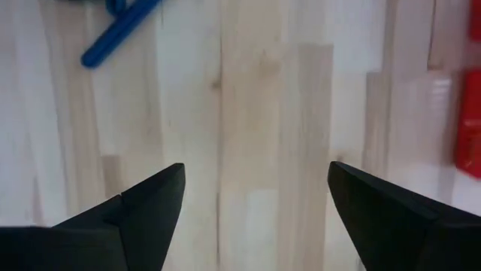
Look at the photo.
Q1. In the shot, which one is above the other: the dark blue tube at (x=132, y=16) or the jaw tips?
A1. The dark blue tube at (x=132, y=16).

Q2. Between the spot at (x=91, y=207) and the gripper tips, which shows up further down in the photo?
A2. The spot at (x=91, y=207).

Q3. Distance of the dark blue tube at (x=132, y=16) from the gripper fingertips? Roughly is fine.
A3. 133mm.

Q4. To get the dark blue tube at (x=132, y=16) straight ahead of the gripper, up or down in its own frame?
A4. Up.

